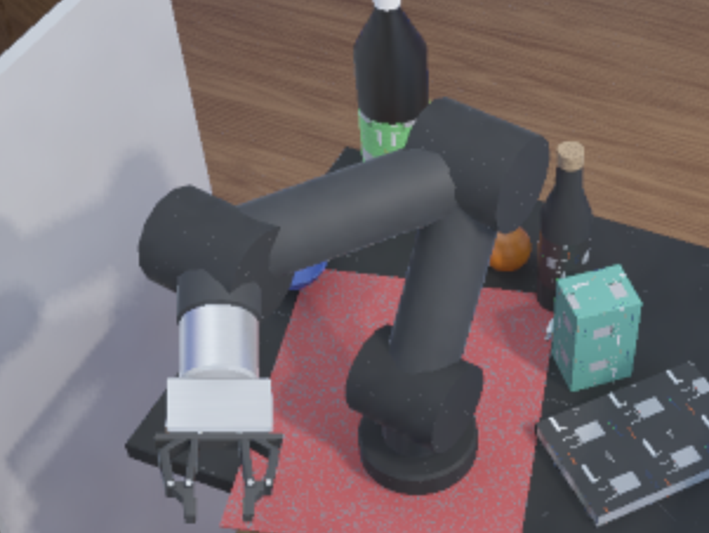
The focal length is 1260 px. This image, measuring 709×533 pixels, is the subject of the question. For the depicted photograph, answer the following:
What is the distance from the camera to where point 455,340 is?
1.261m

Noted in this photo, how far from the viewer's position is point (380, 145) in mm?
1575

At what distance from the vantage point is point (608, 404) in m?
1.386

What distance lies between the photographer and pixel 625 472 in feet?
4.326

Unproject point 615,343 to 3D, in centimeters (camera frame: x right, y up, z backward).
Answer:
(29.2, -8.5, -139.1)

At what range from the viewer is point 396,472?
1.326 metres

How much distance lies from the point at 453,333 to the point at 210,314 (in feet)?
0.830

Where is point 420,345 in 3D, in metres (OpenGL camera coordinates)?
(0.065, -0.078, -1.257)

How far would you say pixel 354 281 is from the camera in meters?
1.579

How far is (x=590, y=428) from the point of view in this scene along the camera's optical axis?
1.365 m

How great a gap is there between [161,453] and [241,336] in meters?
0.126

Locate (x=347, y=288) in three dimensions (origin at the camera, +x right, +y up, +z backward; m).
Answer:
(-0.008, -0.028, -1.571)

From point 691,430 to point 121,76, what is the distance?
861mm

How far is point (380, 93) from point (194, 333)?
0.494 metres

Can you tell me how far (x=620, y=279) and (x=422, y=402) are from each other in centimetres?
28.6

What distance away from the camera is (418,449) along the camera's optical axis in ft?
4.357

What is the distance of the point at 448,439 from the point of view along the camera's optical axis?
1.301m
